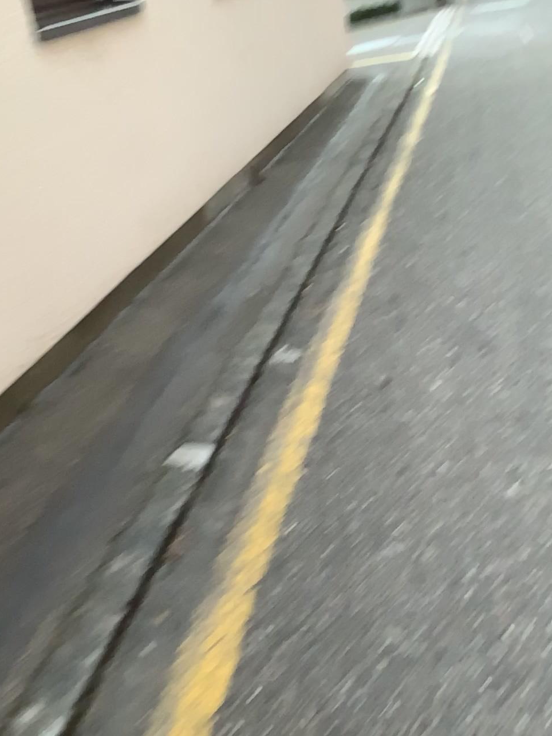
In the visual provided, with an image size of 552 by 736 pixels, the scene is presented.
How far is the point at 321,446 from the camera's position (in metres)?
2.74

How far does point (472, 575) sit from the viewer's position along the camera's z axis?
208 cm

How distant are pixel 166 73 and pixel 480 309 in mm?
2154

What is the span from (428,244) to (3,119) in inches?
85.5

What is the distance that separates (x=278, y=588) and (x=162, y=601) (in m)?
0.28

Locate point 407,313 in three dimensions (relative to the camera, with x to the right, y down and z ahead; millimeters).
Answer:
(518, -214, 3669)

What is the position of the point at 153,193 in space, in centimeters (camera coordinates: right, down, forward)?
(-60, -85, 448)

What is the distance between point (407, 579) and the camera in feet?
6.90

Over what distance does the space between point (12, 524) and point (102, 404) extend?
0.75 m

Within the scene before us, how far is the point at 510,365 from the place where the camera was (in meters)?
3.09

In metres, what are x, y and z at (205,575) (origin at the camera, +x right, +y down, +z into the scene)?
(-0.17, 0.51, 2.23)

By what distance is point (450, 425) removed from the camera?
2760 millimetres

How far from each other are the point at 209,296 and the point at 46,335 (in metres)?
0.94

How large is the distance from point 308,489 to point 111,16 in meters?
2.42

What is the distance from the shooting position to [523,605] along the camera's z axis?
195 cm

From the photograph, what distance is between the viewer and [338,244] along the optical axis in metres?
4.60

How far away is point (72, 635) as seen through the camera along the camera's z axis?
1.98 metres

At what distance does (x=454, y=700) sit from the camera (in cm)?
173
